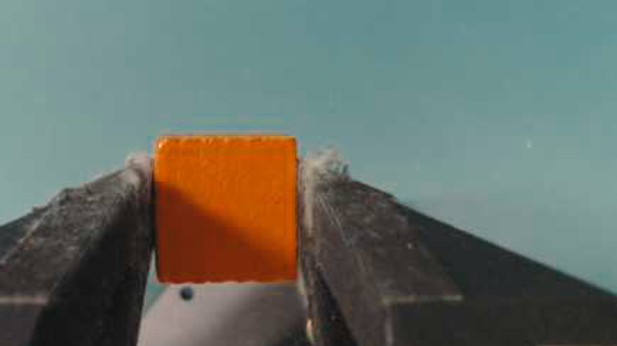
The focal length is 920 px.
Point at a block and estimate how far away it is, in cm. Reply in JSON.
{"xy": [224, 186], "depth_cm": 15.4}
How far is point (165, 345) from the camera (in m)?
0.311
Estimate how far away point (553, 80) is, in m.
0.314
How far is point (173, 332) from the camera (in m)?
0.311
